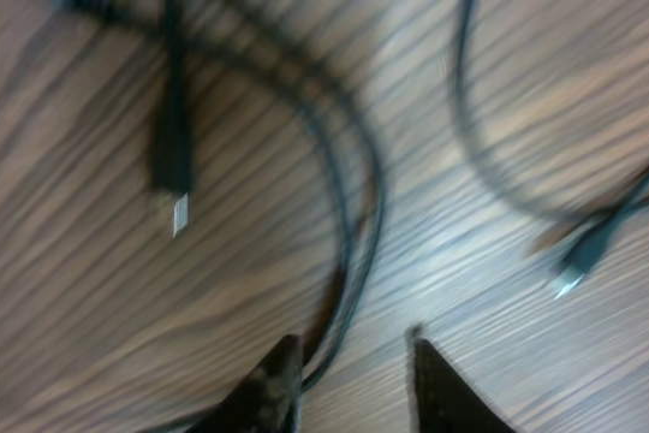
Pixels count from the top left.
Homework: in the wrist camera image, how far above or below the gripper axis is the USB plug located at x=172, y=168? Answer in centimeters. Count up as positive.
+2.7
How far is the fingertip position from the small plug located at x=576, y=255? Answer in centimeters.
12.5
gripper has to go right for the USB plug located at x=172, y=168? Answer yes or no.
No.
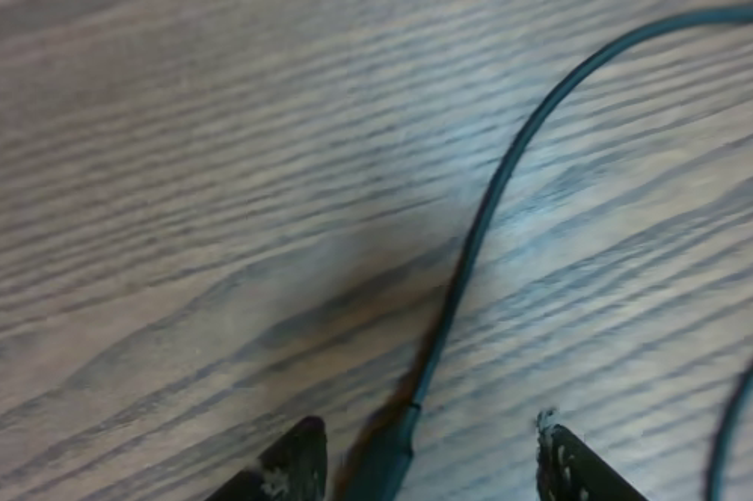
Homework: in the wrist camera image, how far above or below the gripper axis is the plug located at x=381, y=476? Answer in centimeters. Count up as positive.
-3.9
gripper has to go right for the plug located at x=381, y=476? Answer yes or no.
No.
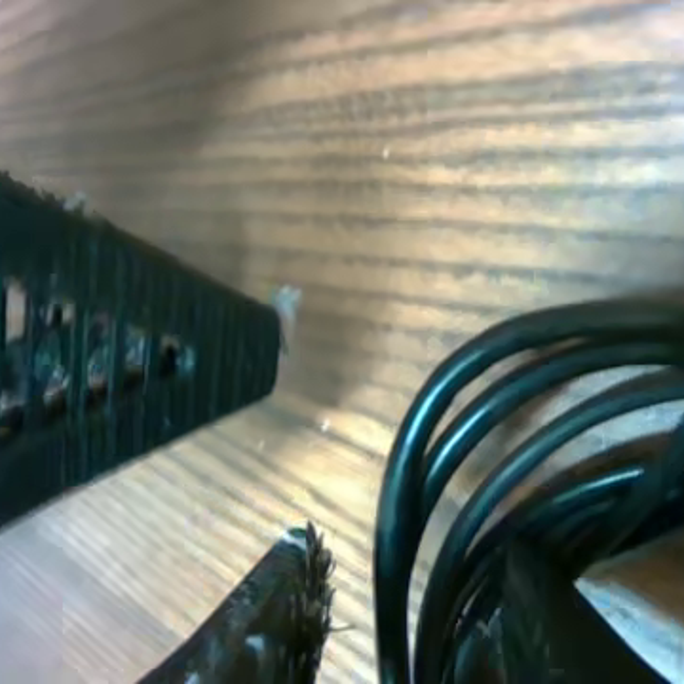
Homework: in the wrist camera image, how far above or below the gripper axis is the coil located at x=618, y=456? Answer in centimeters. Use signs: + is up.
+1.0
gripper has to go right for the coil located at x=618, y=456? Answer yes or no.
Yes.
